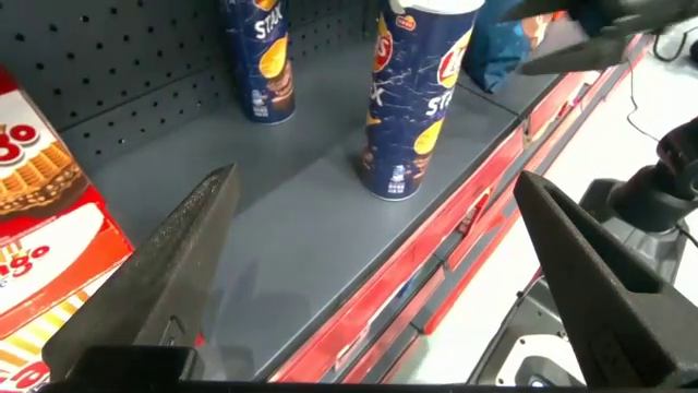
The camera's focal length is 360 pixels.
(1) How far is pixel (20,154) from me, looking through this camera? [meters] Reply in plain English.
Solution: That's 0.294 m.
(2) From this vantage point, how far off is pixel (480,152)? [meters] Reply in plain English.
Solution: I'd estimate 0.447 m.
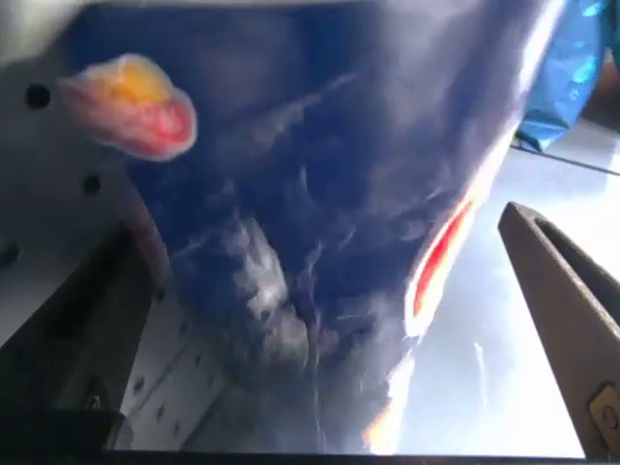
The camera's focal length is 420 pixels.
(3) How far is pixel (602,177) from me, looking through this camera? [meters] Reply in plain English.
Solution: That's 0.304 m.
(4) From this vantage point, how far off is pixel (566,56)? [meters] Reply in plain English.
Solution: I'd estimate 0.300 m.
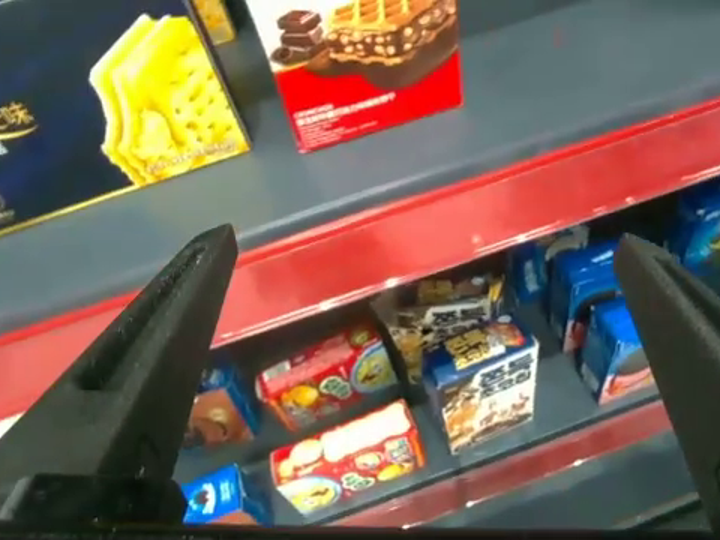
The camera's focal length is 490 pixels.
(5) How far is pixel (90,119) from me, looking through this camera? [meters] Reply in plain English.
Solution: That's 0.267 m.
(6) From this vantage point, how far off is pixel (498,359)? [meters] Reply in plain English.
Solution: I'd estimate 0.469 m.
